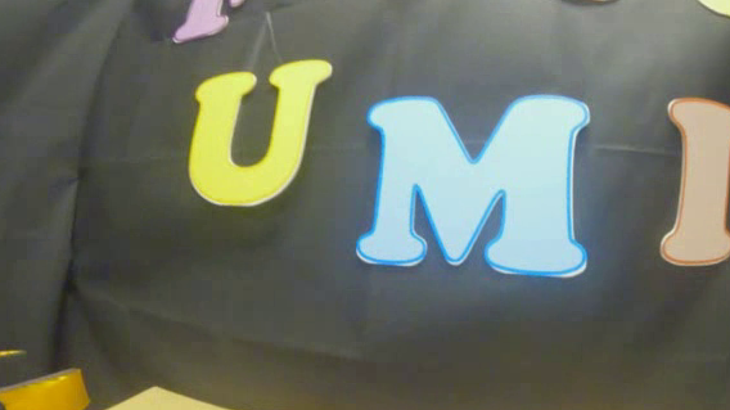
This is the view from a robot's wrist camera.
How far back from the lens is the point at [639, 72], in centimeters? 53.3 centimeters
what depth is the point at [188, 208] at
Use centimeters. 78.0 centimeters
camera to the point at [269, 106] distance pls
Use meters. 0.759 meters
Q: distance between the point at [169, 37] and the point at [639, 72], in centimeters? 109.0 centimeters
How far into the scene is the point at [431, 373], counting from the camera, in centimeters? 58.1 centimeters
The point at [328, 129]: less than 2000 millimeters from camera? yep
